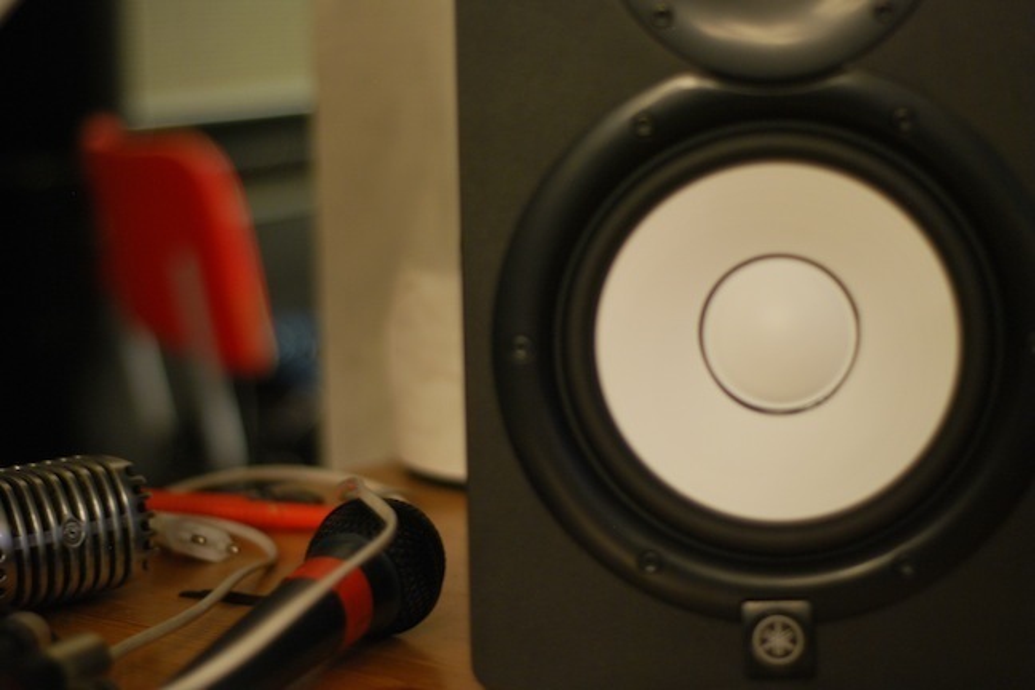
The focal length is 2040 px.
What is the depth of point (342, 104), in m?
1.167
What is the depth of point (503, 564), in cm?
75.4
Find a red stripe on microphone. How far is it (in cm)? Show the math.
Pixel: (345, 594)
Endpoints: (312, 558), (369, 626)
Span in the image = sqrt((369 - 312)^2 + (626 - 558)^2) = 89 px
Actual span: about 3.4 cm
Distance = focal length * actual span / span in the image = 2040 * 3.4 / 89 = 77.9 cm
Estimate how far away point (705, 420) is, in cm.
75.3
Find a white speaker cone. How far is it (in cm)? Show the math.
Pixel: (777, 341)
Endpoints: (598, 309), (955, 372)
Span in the image = sqrt((955 - 598)^2 + (372 - 309)^2) = 363 px
Actual span: about 13.3 cm
Distance = focal length * actual span / span in the image = 2040 * 13.3 / 363 = 74.7 cm
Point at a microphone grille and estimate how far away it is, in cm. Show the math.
Pixel: (401, 553)
Endpoints: (355, 500), (436, 602)
Span in the image = sqrt((436 - 355)^2 + (602 - 500)^2) = 130 px
Actual span: about 5.2 cm
Distance = focal length * actual span / span in the image = 2040 * 5.2 / 130 = 81.6 cm
